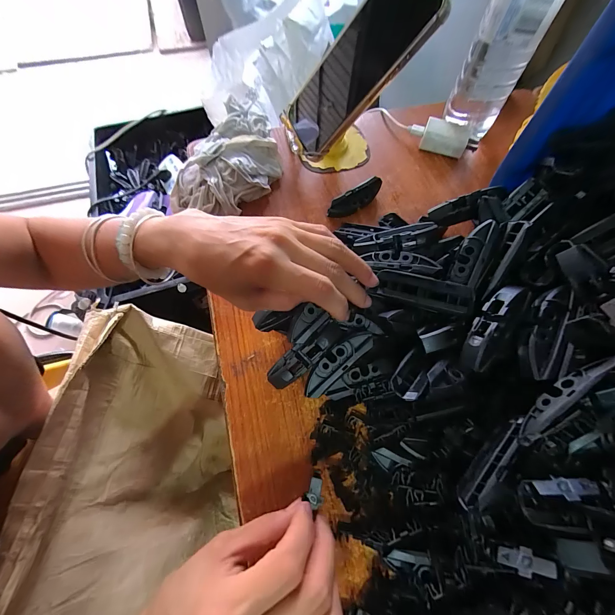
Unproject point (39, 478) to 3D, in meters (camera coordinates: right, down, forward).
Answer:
(-0.263, 0.168, 0.293)

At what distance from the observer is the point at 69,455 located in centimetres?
31.4

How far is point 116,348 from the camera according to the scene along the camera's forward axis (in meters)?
0.42

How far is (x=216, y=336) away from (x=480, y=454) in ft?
0.73

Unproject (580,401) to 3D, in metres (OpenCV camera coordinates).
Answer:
(0.150, 0.051, 0.164)

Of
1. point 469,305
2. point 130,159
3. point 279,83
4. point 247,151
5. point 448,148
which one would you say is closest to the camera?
point 469,305

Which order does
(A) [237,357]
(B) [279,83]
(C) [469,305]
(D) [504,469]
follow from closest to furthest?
(D) [504,469] → (C) [469,305] → (A) [237,357] → (B) [279,83]

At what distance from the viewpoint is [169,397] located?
1.522ft

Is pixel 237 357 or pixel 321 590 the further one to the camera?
pixel 237 357

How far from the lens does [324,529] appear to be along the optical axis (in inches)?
7.24

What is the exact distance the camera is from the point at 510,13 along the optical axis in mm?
288

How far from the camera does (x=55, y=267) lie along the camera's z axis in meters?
0.28

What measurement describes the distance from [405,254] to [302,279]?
0.354 ft

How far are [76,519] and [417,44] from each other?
0.61 metres

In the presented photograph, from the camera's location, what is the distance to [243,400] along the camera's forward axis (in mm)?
252

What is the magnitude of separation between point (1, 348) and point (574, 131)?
48.5cm

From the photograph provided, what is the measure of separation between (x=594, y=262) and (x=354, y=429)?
20.1 cm

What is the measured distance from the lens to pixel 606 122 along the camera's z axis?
0.838ft

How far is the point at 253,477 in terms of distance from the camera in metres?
0.23

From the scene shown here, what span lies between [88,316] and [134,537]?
0.919 feet

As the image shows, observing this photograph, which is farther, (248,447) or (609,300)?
(248,447)

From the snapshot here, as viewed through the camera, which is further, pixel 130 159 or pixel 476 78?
pixel 130 159

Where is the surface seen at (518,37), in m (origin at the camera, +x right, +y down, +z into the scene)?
(0.216, -0.276, 0.304)
